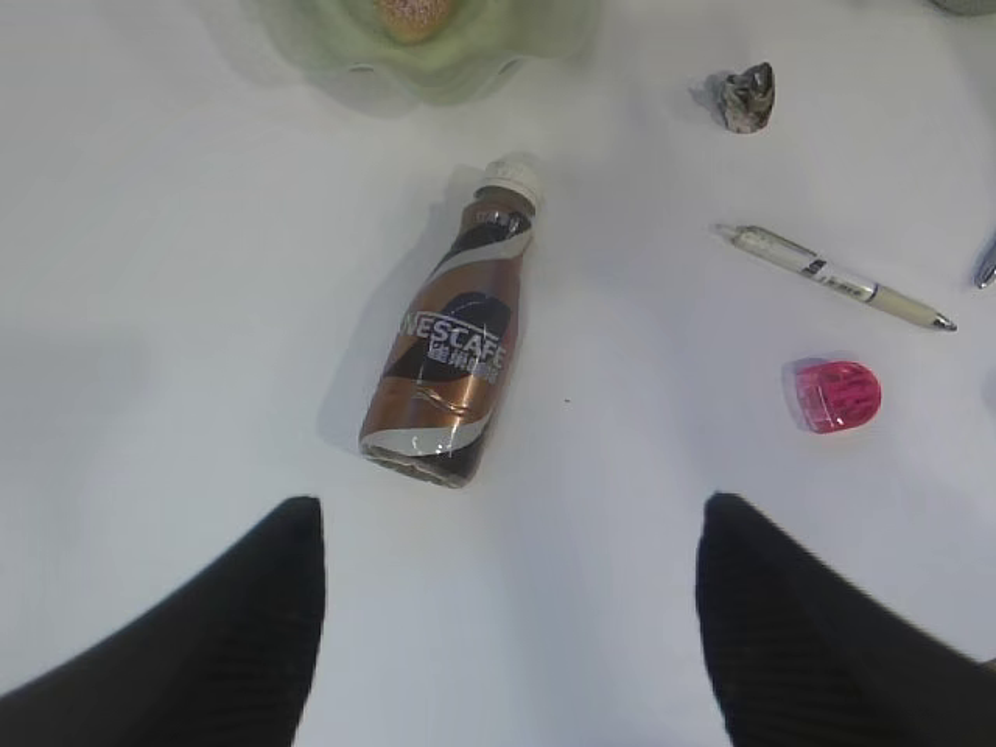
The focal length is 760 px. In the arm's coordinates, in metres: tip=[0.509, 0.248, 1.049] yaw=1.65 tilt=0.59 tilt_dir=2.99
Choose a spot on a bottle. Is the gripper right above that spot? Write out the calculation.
Bottle: pixel (438, 397)
Where the gripper would land: (423, 517)
Error right in the image ≈ 0.002 m
Error up in the image ≈ 0.053 m
Image right, in the arm's axes = (cos(yaw), sin(yaw)) = (cos(1.65), sin(1.65)) = (-0.079, 0.997)
Image up, in the arm's axes = (-sin(yaw), cos(yaw)) = (-0.997, -0.079)
Move = error right × image right + error up × image up = 0.002 × (-0.079, 0.997) + 0.053 × (-0.997, -0.079) = (-0.053, -0.002) m
Goal = tip + move = (0.509, 0.248) + (-0.053, -0.002) = (0.456, 0.246) m
Length of the move = √((-0.053)² + (-0.002)²) = 0.053 m
Lined up (within 0.02 m)? 0.053 ≥ 0.02, so no
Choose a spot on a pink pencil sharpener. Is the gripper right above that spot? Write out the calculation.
Pink pencil sharpener: pixel (838, 392)
Where the gripper would land: (423, 517)
Error right in the image ≈ 0.222 m
Error up in the image ≈ 0.068 m
Image right, in the arm's axes = (cos(yaw), sin(yaw)) = (cos(1.65), sin(1.65)) = (-0.079, 0.997)
Image up, in the arm's axes = (-sin(yaw), cos(yaw)) = (-0.997, -0.079)
Move = error right × image right + error up × image up = 0.222 × (-0.079, 0.997) + 0.068 × (-0.997, -0.079) = (-0.085, 0.216) m
Goal = tip + move = (0.509, 0.248) + (-0.085, 0.216) = (0.424, 0.464) m
Length of the move = √((-0.085)² + 0.216²) = 0.232 m
Lined up (within 0.02 m)? 0.232 ≥ 0.02, so no
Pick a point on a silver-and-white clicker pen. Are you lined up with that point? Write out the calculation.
Silver-and-white clicker pen: pixel (758, 241)
Where the gripper would land: (423, 517)
Error right in the image ≈ 0.186 m
Error up in the image ≈ 0.154 m
Image right, in the arm's axes = (cos(yaw), sin(yaw)) = (cos(1.65), sin(1.65)) = (-0.079, 0.997)
Image up, in the arm's axes = (-sin(yaw), cos(yaw)) = (-0.997, -0.079)
Move = error right × image right + error up × image up = 0.186 × (-0.079, 0.997) + 0.154 × (-0.997, -0.079) = (-0.168, 0.173) m
Goal = tip + move = (0.509, 0.248) + (-0.168, 0.173) = (0.341, 0.421) m
Length of the move = √((-0.168)² + 0.173²) = 0.241 m
Lined up (within 0.02 m)? 0.241 ≥ 0.02, so no
